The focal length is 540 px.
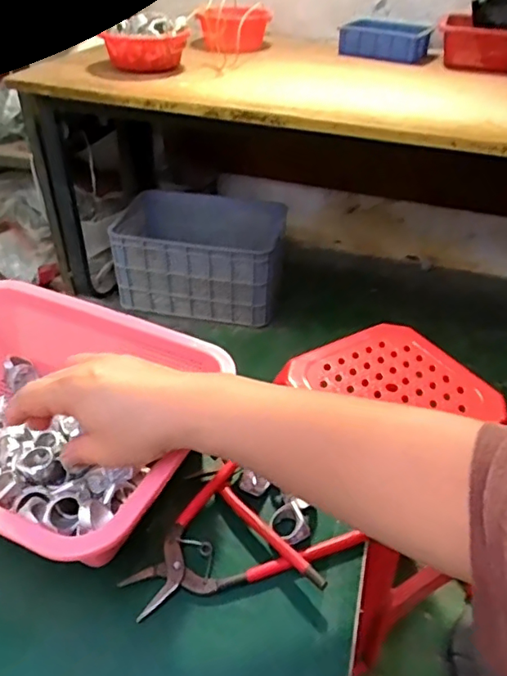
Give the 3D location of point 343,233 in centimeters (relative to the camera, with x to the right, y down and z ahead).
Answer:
(33.3, -38.4, 199.6)

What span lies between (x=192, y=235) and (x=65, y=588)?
5.018 ft

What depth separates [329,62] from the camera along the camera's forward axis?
60.80 inches

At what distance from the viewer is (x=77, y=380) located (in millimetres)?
321

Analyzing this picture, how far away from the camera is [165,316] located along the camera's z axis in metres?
1.688

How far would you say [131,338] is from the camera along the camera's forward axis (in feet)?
1.494

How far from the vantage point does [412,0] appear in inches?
59.76

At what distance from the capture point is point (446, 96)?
56.02 inches

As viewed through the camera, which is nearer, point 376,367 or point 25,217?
point 376,367

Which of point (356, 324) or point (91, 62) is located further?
point (356, 324)

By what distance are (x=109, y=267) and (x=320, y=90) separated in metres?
0.864

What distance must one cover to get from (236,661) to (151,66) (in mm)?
1300

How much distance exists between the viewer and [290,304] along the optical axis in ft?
6.291

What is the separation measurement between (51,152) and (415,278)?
1.212 meters

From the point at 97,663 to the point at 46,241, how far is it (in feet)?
5.388

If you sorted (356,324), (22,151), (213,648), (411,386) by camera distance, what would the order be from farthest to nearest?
(356,324)
(22,151)
(411,386)
(213,648)

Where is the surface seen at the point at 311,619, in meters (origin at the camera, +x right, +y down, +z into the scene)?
(0.037, 0.176, 0.340)

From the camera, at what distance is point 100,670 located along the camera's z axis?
0.316m

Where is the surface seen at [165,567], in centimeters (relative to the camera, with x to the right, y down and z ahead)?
(-5.8, 15.1, 35.6)

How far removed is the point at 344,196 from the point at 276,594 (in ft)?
5.602

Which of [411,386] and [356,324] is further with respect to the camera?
[356,324]

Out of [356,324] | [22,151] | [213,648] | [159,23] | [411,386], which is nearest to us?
[213,648]

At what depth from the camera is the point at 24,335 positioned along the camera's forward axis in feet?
1.624
